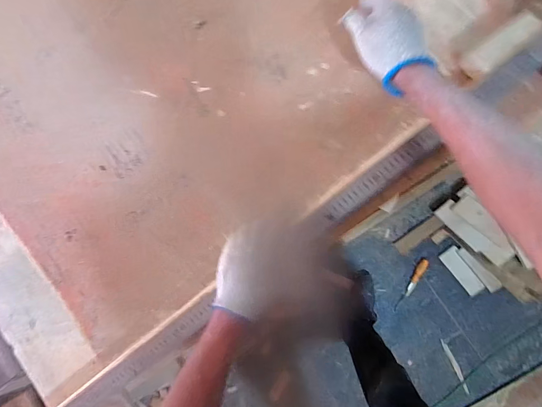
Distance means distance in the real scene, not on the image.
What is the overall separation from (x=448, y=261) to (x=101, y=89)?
4.301 ft

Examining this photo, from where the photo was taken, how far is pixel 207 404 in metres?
0.376

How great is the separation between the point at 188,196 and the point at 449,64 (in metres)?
0.504

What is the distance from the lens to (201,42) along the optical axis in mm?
571

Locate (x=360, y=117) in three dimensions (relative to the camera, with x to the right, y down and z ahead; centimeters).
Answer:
(15.8, -15.2, 54.9)

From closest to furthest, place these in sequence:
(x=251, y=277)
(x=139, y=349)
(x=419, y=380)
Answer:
(x=251, y=277) < (x=139, y=349) < (x=419, y=380)

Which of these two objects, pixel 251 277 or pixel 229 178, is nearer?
pixel 251 277

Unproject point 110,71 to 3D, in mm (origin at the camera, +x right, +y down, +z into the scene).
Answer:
(-303, -249, 588)

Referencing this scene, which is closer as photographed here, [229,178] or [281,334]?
[229,178]

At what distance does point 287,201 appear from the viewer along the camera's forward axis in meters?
0.560

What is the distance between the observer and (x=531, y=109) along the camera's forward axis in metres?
0.494

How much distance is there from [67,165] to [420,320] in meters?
1.327

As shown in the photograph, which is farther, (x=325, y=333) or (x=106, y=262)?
(x=325, y=333)

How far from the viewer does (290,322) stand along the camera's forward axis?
1.309m

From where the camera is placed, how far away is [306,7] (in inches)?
21.90

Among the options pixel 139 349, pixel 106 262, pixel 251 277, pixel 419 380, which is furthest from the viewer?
pixel 419 380

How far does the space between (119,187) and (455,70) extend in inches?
24.50

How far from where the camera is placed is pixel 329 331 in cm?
124.0

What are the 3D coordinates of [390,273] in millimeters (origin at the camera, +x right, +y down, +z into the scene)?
(501, 295, 1309)

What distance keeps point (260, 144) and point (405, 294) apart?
1040 millimetres

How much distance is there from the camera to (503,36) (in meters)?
0.465

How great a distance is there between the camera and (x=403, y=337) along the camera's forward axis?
1.267 meters

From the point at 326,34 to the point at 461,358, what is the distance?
1306mm
